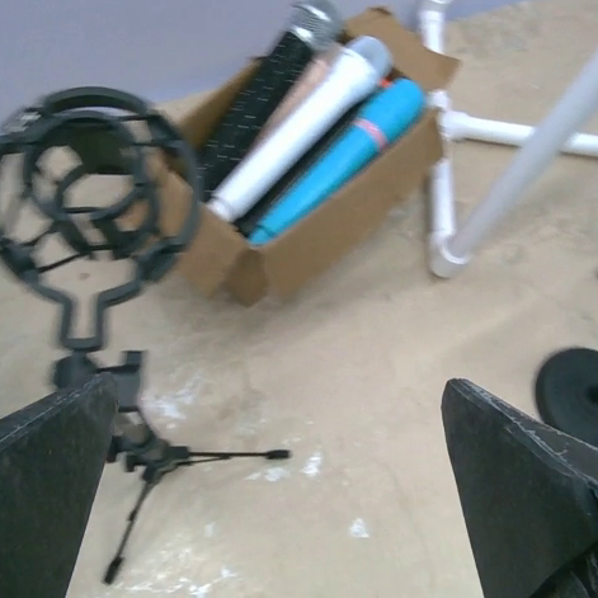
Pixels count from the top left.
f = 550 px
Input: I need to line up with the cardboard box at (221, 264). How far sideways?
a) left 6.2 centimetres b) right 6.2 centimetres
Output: a)
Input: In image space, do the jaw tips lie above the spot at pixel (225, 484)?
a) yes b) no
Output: a)
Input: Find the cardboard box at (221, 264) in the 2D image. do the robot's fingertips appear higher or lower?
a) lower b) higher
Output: a)
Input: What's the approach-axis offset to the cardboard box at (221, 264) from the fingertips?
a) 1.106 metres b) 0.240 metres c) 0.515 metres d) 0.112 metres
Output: b)
